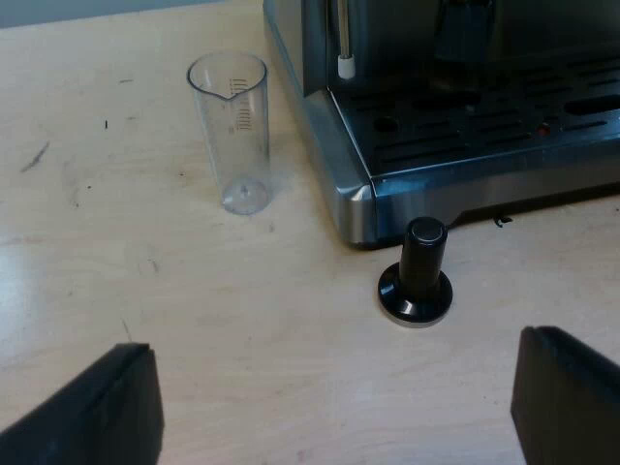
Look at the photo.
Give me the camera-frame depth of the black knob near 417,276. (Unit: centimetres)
36.5 cm
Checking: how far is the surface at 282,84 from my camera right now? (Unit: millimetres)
555 mm
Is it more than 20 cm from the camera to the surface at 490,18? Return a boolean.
true
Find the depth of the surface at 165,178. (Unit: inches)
18.9 in
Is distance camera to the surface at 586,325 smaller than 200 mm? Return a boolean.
false
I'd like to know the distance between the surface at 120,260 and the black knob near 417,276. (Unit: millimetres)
211 mm
